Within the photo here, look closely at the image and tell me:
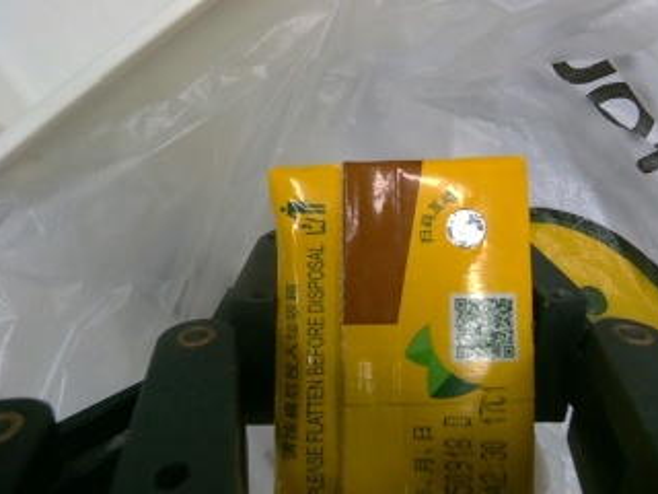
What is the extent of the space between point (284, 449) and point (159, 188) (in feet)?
0.270

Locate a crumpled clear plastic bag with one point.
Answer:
(134, 235)

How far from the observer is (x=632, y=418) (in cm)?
5.3

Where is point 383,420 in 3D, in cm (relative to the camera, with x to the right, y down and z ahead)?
(0.9, 2.9, 7.3)

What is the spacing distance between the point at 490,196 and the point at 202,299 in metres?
0.132

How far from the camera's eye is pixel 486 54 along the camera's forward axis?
0.575ft

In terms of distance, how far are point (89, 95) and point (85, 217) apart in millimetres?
30

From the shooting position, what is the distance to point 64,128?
4.64 inches

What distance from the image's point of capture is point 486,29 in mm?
173

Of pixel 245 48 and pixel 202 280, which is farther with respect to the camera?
pixel 202 280

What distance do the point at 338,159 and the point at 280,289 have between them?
11.0cm

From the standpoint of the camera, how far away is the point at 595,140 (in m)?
0.168

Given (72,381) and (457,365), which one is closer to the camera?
(457,365)

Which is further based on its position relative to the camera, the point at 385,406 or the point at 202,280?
the point at 202,280

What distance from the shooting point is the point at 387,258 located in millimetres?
74

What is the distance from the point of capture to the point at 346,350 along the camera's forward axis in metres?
0.075

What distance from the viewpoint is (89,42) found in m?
0.205

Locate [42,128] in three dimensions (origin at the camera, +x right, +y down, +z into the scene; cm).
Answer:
(-7.0, -2.9, 11.4)
